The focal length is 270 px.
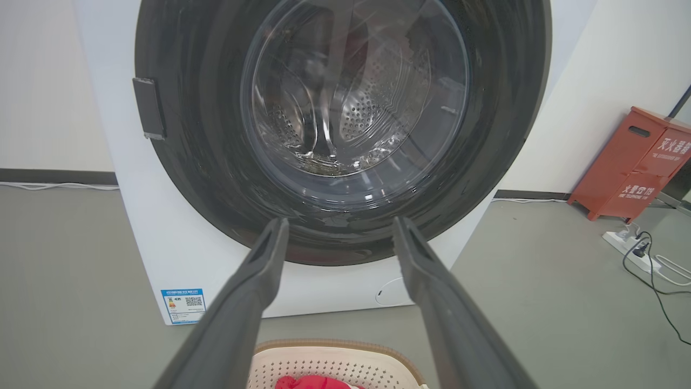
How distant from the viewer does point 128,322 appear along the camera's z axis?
515 mm

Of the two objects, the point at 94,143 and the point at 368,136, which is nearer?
the point at 368,136

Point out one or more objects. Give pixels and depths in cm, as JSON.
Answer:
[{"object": "power strip", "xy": [629, 246], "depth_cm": 92.8}, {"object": "red cabinet", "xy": [632, 165], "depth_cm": 101.6}]

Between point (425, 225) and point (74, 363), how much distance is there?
676 millimetres

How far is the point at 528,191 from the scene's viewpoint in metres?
1.139

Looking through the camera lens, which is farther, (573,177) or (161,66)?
(573,177)

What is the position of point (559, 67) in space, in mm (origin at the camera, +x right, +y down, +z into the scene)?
(302, -167, 354)

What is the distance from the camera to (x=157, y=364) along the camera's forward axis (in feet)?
1.514

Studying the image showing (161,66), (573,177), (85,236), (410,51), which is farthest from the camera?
(573,177)

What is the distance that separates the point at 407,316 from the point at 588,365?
43.4 cm

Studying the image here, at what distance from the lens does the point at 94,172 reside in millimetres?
824

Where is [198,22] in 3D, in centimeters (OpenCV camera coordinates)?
(-13.3, -14.9, 23.2)

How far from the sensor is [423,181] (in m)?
0.408

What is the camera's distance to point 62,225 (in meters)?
0.683

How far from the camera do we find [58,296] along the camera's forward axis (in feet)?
1.735

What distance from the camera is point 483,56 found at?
0.312 metres

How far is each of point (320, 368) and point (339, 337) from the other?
0.142m

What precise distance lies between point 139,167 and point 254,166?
13.9 centimetres
